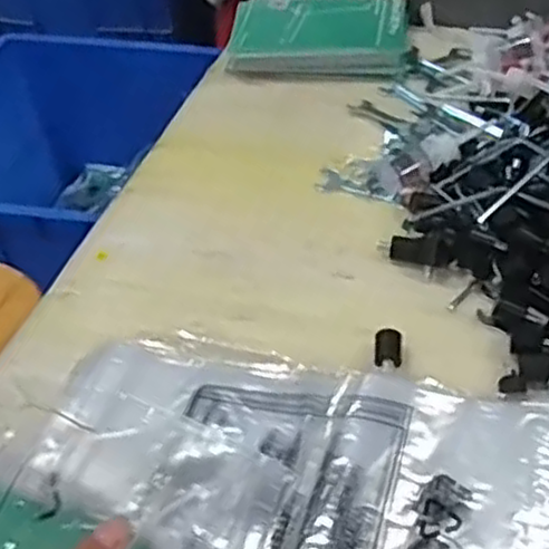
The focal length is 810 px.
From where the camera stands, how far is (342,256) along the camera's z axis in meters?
0.65

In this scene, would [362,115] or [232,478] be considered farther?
[362,115]

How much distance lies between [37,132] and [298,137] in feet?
3.50

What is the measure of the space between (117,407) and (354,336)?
170 mm

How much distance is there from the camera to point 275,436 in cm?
53.2

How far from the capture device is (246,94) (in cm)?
83.4

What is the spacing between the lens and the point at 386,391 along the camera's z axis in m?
0.53

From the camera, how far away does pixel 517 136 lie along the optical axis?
0.69 meters

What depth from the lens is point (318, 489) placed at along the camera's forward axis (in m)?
0.49

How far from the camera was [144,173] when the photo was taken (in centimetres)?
78.4

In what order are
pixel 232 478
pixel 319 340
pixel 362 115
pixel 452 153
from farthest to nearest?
pixel 362 115 → pixel 452 153 → pixel 319 340 → pixel 232 478

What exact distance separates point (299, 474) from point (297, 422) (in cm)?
3.8

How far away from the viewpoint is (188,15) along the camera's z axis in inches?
81.41

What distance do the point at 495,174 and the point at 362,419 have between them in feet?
0.86

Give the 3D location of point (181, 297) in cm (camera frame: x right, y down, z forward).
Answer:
(-7.0, 1.7, 64.1)

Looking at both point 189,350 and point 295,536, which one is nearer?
point 295,536

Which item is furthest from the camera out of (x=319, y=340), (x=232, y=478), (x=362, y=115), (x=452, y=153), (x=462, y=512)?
(x=362, y=115)

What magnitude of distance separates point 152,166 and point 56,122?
1047 millimetres

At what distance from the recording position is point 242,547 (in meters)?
0.49

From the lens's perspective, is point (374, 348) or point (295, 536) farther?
point (374, 348)

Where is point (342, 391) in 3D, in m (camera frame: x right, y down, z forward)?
(0.046, 0.078, 0.540)

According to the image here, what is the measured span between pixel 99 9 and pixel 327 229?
1612 mm

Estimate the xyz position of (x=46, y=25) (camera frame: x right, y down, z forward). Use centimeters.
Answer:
(-57.1, -63.4, 211.7)
